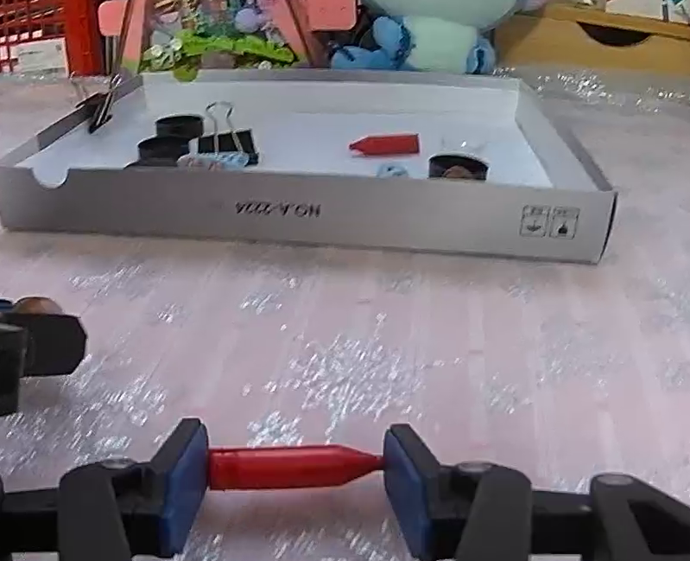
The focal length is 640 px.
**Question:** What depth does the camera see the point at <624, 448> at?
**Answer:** Depth: 18.7 cm.

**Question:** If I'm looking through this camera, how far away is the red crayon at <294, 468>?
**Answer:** Its depth is about 14.2 cm.

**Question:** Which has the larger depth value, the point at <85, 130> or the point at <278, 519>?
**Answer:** It's the point at <85, 130>.

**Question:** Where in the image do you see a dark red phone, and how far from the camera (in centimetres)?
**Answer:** I don't see a dark red phone.

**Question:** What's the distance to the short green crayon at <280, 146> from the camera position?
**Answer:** I don't see any short green crayon in this image.

